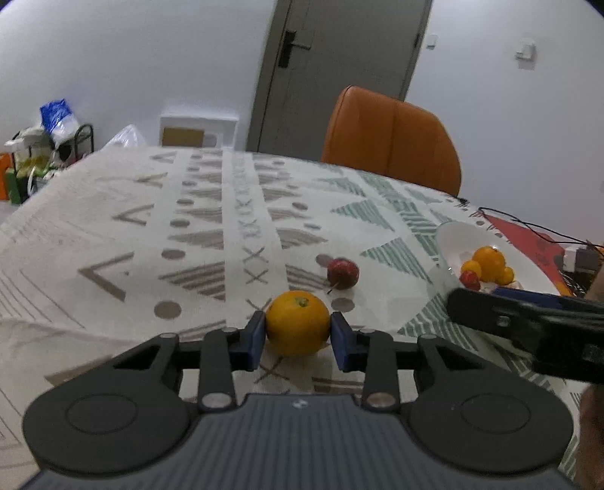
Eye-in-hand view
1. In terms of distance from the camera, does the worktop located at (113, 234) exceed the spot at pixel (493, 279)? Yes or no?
No
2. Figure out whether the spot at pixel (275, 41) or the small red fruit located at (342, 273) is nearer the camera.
The small red fruit located at (342, 273)
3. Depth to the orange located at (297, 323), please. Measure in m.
About 0.137m
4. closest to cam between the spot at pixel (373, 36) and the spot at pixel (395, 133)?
The spot at pixel (395, 133)
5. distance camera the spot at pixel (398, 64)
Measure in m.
About 1.357m
